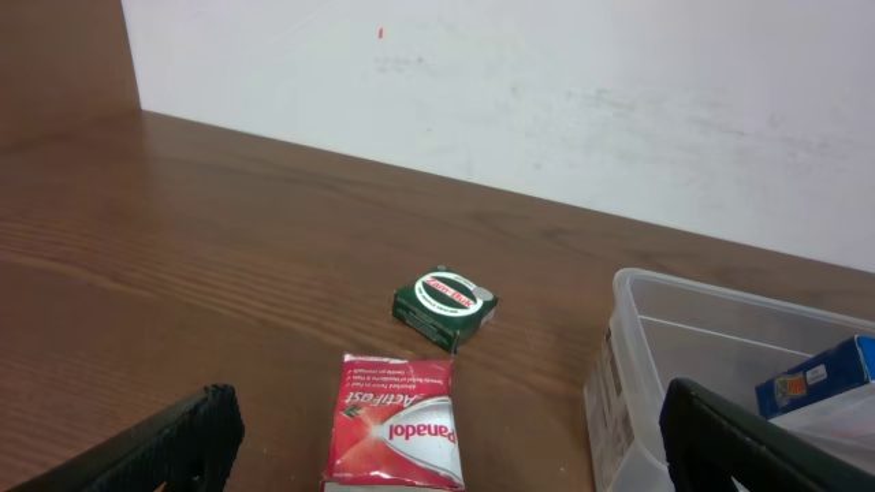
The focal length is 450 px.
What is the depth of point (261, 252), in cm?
40.9
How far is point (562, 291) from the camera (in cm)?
43.4
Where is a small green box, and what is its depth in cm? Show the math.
Position in the image: (442, 305)
Edges: (411, 284), (478, 327)
Apparent size = √((478 - 411)² + (327 - 284)²) = 80 px
True size ≈ 6.2 cm
Depth = focal length × true size / apparent size = 450 × 6.2 / 80 = 34.9 cm
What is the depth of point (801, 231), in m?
0.58
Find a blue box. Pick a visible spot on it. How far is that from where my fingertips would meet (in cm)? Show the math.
Where the fingertips would meet: pixel (436, 404), depth ≈ 9.5 cm
Blue box: pixel (837, 371), depth ≈ 24.5 cm
Ahead = object depth - fingertip depth = 24.5 - 9.5 = 15.0 cm
Right of the fingertips ≈ 22.2 cm
Down from the fingertips ≈ 3.5 cm
Total distance = √(ahead² + right² + down²) = √(15.0² + 22.2² + 3.5²) = 27.0 cm
